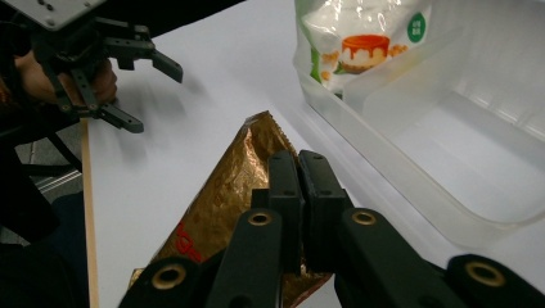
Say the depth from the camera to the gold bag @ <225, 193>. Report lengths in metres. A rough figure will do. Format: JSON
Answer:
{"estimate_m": 0.12}
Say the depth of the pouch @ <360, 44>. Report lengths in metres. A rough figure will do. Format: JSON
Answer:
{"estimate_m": 0.24}
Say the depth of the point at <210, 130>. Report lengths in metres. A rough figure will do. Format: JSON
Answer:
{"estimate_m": 0.31}
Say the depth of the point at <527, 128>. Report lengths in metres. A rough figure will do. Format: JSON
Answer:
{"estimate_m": 0.23}
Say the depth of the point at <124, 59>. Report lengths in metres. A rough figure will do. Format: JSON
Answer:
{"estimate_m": 0.31}
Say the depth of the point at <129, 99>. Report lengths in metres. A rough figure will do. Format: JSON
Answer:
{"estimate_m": 0.38}
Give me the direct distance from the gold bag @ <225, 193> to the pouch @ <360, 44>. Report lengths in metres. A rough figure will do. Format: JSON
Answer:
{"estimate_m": 0.18}
